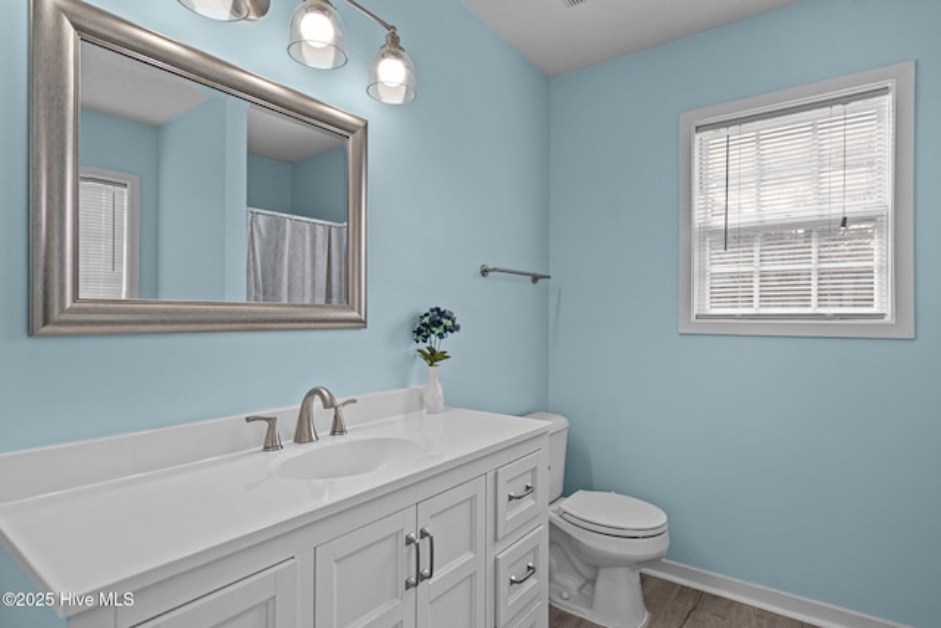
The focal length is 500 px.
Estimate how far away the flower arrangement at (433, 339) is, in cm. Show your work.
Edges: (435, 306), (435, 366)
Real span ≈ 22.5 cm
Span in the image = 366 − 306 = 60 px
Distance = focal length × real span / span in the image = 500 × 22.5 / 60 = 187.5 cm
